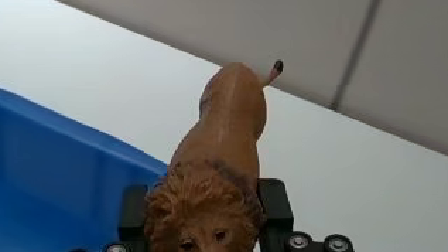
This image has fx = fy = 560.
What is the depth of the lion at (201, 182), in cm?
16.0
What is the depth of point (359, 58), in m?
0.49
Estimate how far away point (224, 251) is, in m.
0.15
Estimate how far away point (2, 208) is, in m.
0.36
